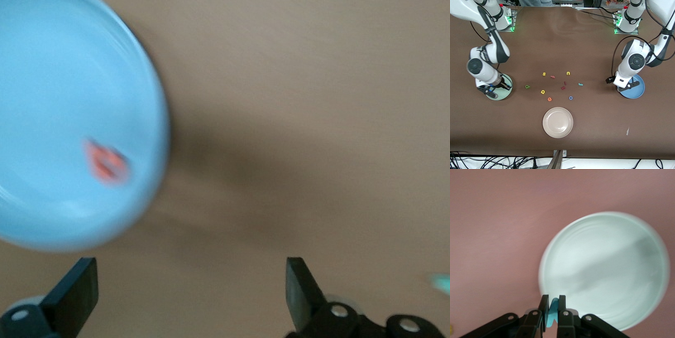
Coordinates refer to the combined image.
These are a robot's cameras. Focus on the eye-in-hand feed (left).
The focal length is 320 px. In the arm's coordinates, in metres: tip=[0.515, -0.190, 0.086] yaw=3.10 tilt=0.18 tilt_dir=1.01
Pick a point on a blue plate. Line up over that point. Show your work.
Blue plate: at (29, 65)
Going straight down, the gripper lands at: (210, 191)
Gap right in the picture ≈ -0.134 m
Gap up in the picture ≈ 0.102 m
Picture right, in the arm's axes = (cos(yaw), sin(yaw)) = (cos(3.10), sin(3.10)) = (-0.999, 0.042)
Picture up, in the arm's axes = (-sin(yaw), cos(yaw)) = (-0.042, -0.999)
Move = gap right × picture right + gap up × picture up = -0.134 × (-0.999, 0.042) + 0.102 × (-0.042, -0.999) = (0.130, -0.108) m
Goal = tip + move = (0.515, -0.190) + (0.130, -0.108) = (0.645, -0.298) m
Length of the move = √(0.130² + (-0.108)²) = 0.169 m
Lined up before the move (within 0.02 m)? 0.169 ≥ 0.02, so no
